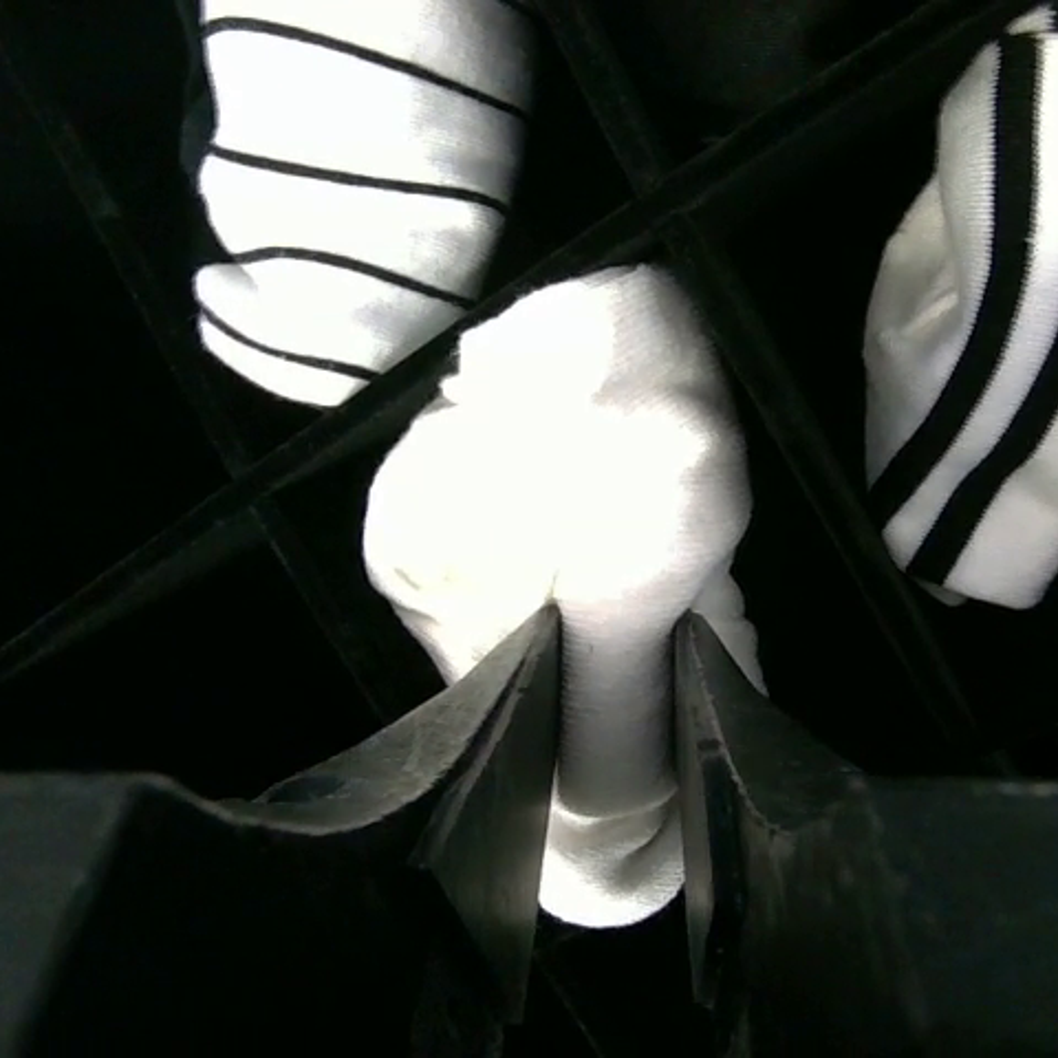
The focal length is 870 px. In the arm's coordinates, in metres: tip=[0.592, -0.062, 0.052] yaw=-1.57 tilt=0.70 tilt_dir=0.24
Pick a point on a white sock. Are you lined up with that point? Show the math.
White sock: pixel (362, 155)
Spot straight below the gripper: (617, 632)
Gap right in the picture ≈ -0.033 m
Gap up in the picture ≈ 0.075 m
Picture right, in the arm's axes = (cos(yaw), sin(yaw)) = (cos(-1.57), sin(-1.57)) = (0.001, -1.000)
Picture up, in the arm's axes = (-sin(yaw), cos(yaw)) = (1.000, 0.001)
Move = gap right * picture right + gap up * picture up = -0.033 * (0.001, -1.000) + 0.075 * (1.000, 0.001) = (0.075, 0.033) m
Target = tip + move = (0.592, -0.062) + (0.075, 0.033) = (0.667, -0.029) m
Distance to move = sqrt(0.075^2 + 0.033^2) = 0.082 m
Lined up (within 0.02 m)? 0.082 >= 0.02, so no
